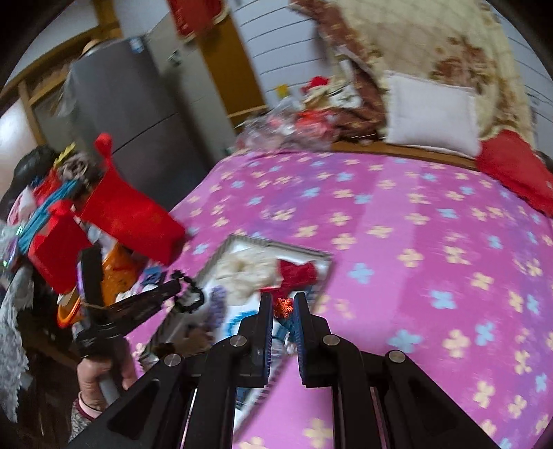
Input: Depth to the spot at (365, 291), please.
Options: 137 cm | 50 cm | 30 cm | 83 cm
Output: 30 cm
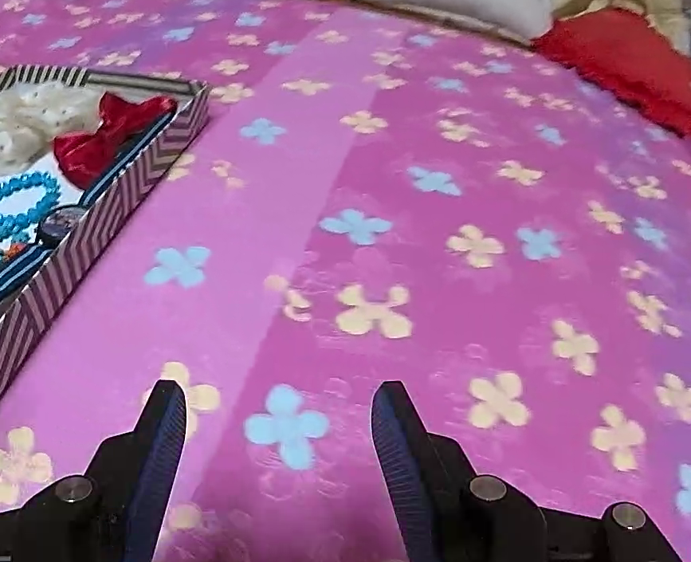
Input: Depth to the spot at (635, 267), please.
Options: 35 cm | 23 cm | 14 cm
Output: 35 cm
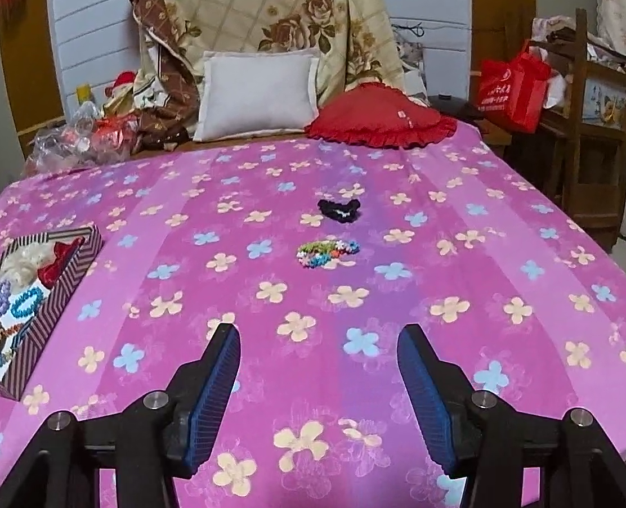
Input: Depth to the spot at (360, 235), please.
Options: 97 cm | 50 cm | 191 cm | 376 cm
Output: 50 cm
